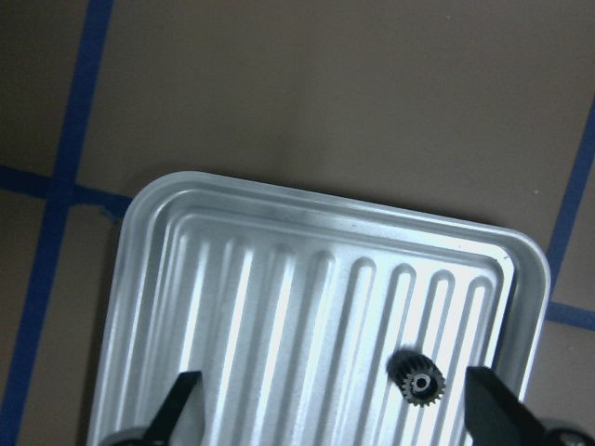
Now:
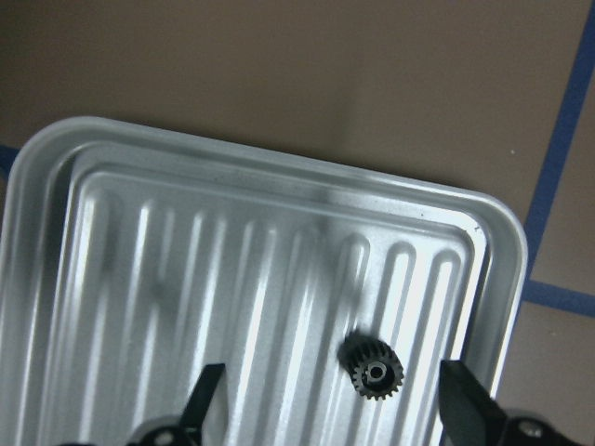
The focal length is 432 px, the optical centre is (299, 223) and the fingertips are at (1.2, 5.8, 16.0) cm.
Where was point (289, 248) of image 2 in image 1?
[347, 276]
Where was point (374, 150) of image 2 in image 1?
[418, 193]
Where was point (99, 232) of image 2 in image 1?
[189, 265]
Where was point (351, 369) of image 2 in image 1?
[400, 380]
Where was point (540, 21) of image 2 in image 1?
[560, 80]
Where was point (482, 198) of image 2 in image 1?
[511, 233]
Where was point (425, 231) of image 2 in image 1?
[462, 261]
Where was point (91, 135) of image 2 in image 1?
[189, 185]
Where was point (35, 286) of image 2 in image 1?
[135, 311]
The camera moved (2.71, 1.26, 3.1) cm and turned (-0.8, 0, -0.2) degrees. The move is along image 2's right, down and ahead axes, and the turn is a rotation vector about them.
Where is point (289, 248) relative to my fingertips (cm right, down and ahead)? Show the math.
Match in image 1: (347, 276)
Lens distortion: small
Corrected for the turn = (347, 276) rotated by (0.8, 0, 0.2) degrees = (347, 270)
Shift in x = 347 - 289 = 58 px
Pixels from centre = 347 - 299 = 48 px
Depth = (focal length · move right - pixels from centre · move ahead) / shift = (432 · 2.71 - 48 · 3.1) / 58 = (1170.72 - 148.8) / 58 = 1021.92 / 58 = 17.6 cm
Right of the camera = (x - centre x) · depth / focal length = (289 - 299) · 17.6 / 432 = -0.4 cm
Down from the camera = (y - centre y) · depth / focal length = (248 - 223) · 17.6 / 432 = 1.0 cm
Offset = (right, down, depth) - fingertips = (-0.4, 1.0, 17.6) - (1.2, 5.8, 16.0) = (-1.6, -4.8, 1.6) cm
Would closing now pinch that exact spot? no
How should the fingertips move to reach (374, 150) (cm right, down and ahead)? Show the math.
Match in image 1: (418, 193)
Lens distortion: small
Corrected for the turn = (418, 193) rotated by (0.8, 0, 0.2) degrees = (418, 187)
Shift in x = 418 - 374 = 44 px
Pixels from centre = 418 - 299 = 119 px
Depth = (focal length · move right - pixels from centre · move ahead) / shift = (432 · 2.71 - 119 · 3.1) / 44 = (1170.72 - 368.9) / 44 = 801.82 / 44 = 18.2 cm
Right of the camera = (x - centre x) · depth / focal length = (374 - 299) · 18.2 / 432 = 3.2 cm
Down from the camera = (y - centre y) · depth / focal length = (150 - 223) · 18.2 / 432 = -3.1 cm
Offset = (right, down, depth) - fingertips = (3.2, -3.1, 18.2) - (1.2, 5.8, 16.0) = (2.0, -8.9, 2.2) cm
Would closing now pinch that exact spot? no
